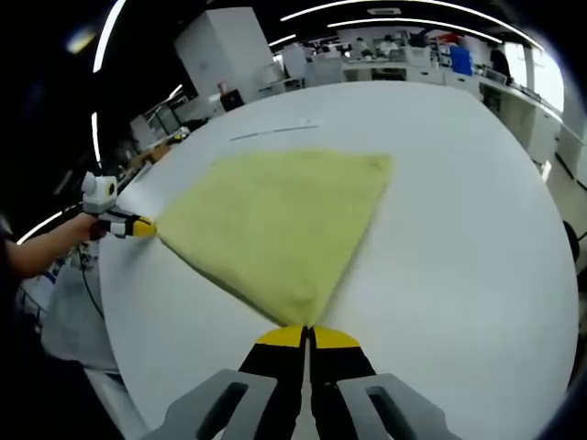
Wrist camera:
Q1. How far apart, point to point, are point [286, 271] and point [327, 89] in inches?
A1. I get 32.8 inches.

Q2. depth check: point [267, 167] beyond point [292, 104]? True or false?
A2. False.

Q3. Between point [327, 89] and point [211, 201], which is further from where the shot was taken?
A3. Probably point [327, 89].

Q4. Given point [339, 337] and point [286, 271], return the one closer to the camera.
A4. Point [339, 337] is in front.

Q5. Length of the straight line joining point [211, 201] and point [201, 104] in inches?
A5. About 137.9 inches, straight-line.

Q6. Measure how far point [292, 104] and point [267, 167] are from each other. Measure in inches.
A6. It's about 19.3 inches.

